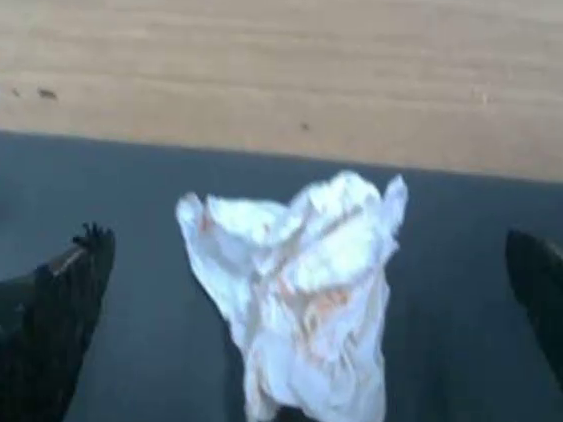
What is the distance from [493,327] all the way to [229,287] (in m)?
0.08

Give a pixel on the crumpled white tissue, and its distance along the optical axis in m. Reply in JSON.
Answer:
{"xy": [303, 301], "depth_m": 0.120}

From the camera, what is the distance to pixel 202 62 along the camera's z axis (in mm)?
209

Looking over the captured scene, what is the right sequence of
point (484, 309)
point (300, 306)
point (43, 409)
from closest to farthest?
point (43, 409) → point (300, 306) → point (484, 309)

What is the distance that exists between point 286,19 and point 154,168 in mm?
87

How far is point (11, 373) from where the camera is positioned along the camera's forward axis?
80 mm

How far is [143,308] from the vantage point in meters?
0.15

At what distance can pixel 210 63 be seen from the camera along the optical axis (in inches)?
8.23

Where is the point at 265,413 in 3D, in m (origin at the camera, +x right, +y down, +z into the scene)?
(-0.004, 0.039, 0.123)

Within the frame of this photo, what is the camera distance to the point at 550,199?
0.17 metres

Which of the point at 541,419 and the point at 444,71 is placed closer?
the point at 541,419

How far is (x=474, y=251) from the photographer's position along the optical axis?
16.2cm

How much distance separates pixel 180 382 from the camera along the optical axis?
0.14 m

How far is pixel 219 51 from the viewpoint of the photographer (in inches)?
8.37

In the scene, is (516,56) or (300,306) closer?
(300,306)

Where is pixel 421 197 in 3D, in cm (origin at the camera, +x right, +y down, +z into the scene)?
(5.0, -0.3, 17.4)

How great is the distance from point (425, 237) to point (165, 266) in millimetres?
87

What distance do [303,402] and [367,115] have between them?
0.11m
